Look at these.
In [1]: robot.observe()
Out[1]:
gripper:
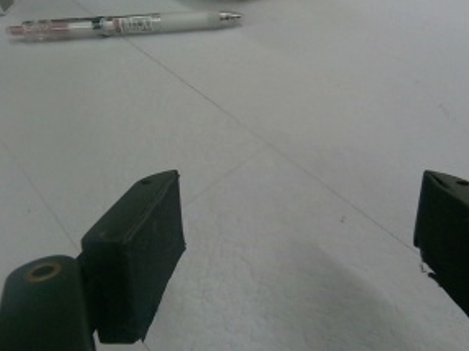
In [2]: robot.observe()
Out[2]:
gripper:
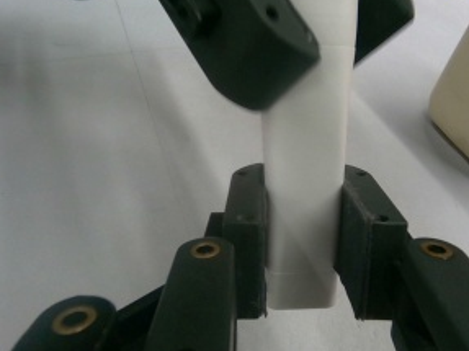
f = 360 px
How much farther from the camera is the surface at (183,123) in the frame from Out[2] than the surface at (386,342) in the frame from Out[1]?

10.7 cm.

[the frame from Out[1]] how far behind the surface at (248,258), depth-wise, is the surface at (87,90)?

7.0 cm.

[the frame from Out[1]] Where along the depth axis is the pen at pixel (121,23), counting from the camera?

23.6 cm.

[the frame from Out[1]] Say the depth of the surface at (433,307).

11.9 cm.

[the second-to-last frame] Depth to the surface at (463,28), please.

23.0 cm.

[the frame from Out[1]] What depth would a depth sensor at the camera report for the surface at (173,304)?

12.7 cm.

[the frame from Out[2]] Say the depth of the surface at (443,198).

19.3 cm.

